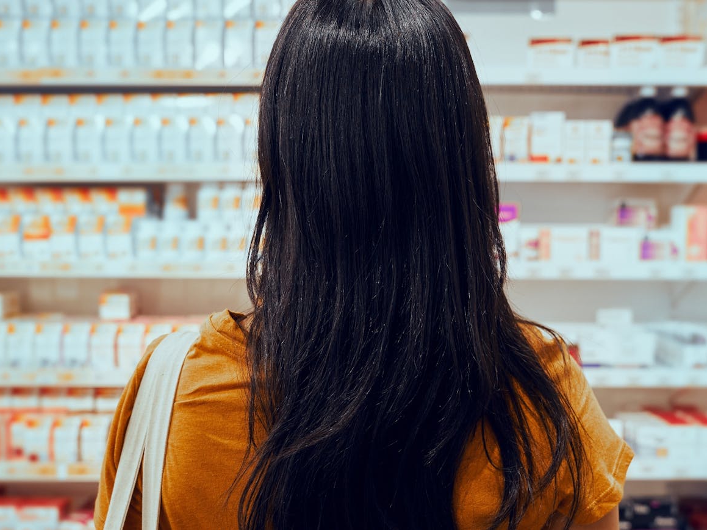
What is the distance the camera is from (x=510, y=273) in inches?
104

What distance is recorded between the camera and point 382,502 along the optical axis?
2.83ft

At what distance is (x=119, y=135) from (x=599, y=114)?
1.80 m

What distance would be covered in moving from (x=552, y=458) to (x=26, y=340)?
2.32 m

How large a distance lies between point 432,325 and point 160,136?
207 cm

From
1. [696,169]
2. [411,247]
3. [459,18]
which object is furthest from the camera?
[459,18]

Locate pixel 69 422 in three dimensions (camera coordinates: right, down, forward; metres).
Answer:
(-0.98, 0.54, 2.75)

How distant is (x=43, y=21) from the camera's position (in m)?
2.71

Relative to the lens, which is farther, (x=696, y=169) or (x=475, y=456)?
(x=696, y=169)

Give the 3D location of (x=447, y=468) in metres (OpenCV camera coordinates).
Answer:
(0.10, 0.22, 0.85)

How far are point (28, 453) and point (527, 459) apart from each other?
235 cm

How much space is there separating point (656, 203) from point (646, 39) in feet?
2.18

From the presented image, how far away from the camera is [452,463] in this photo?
0.85m

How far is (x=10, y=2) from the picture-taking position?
2729 mm

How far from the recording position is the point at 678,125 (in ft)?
8.68

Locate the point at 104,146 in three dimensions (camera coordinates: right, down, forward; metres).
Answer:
(-0.84, -0.40, 2.70)

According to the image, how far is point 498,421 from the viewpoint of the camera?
0.85m

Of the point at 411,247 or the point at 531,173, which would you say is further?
the point at 531,173

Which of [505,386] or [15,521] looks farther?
[15,521]

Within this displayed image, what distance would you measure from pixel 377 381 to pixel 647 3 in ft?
9.04

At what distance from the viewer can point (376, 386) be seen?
819mm

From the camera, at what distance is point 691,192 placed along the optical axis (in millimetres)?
2932

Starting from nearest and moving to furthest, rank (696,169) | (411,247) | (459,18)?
(411,247)
(696,169)
(459,18)
